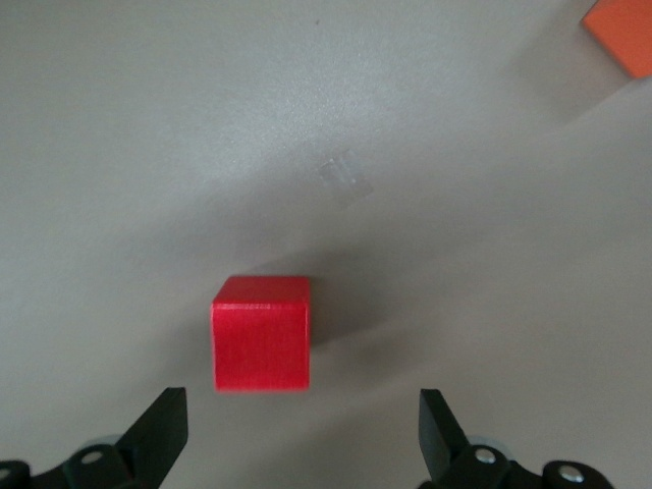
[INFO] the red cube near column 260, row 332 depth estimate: 200 millimeters
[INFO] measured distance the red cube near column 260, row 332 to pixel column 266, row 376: 24 millimeters
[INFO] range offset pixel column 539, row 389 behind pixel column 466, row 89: 44 millimeters
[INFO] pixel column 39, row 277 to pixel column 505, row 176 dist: 290 millimeters
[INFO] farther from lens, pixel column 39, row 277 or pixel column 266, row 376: pixel column 39, row 277
